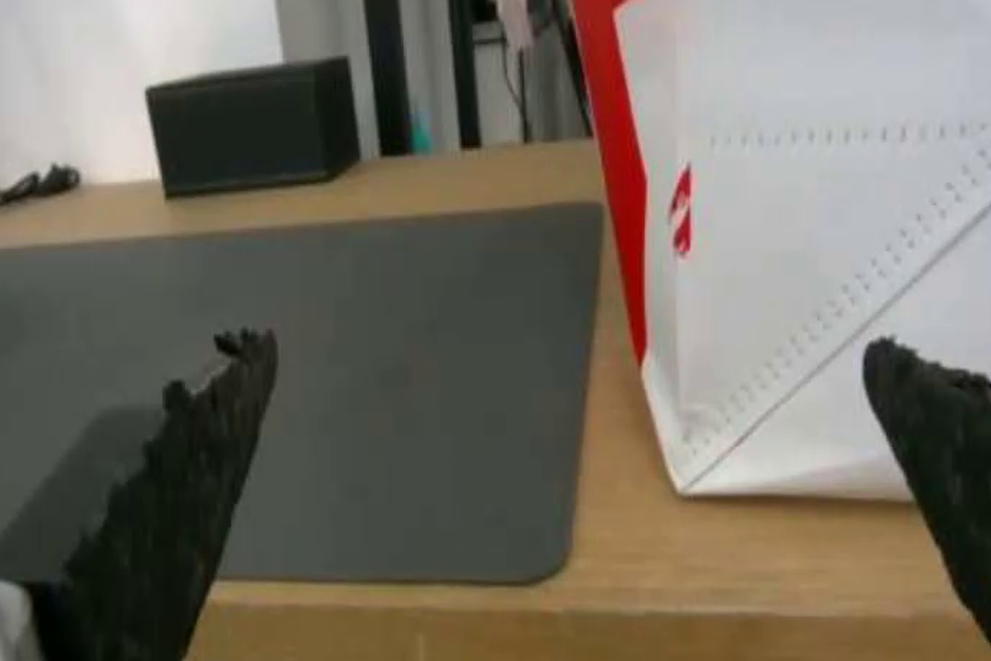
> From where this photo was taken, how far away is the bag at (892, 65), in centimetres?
20.2
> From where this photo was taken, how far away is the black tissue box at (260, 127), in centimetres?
78.2
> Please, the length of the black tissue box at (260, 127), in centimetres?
22.7
